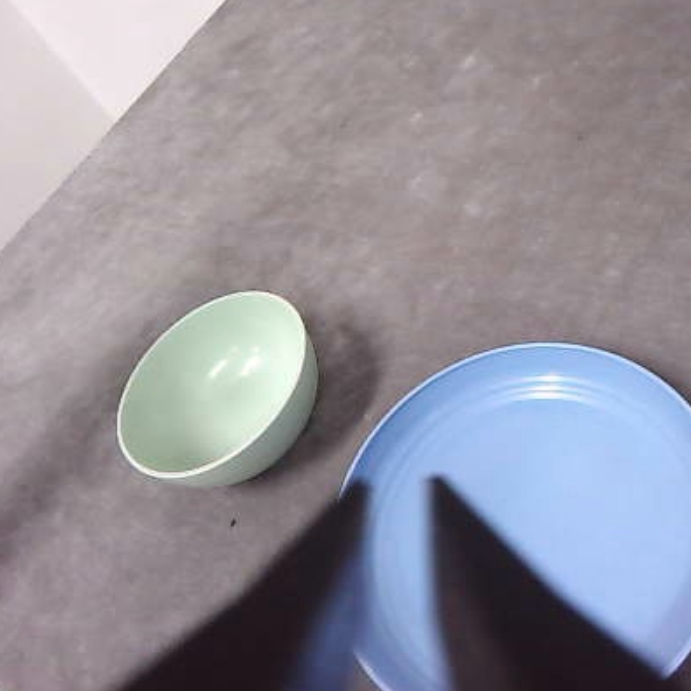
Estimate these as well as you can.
Can you estimate how wide the green bowl @ (x=219, y=396) actually is?
13.3 centimeters
Roughly how far is the green bowl @ (x=219, y=396) from the blue plate @ (x=574, y=448) in the actual scene?
25.9 centimeters
what depth is the blue plate @ (x=574, y=448) at
41.5 centimeters
